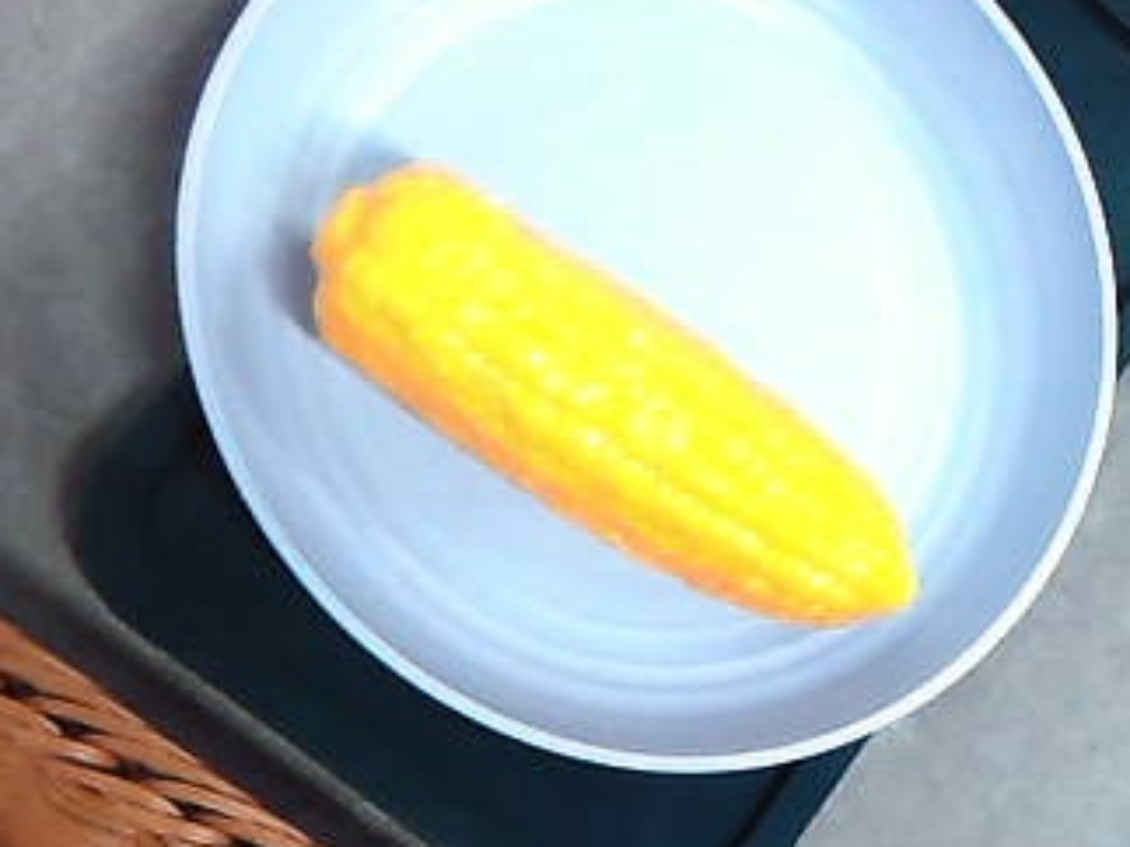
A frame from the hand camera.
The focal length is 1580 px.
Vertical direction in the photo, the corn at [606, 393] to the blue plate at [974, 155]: up.
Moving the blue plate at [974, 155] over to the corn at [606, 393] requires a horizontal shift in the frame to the left.
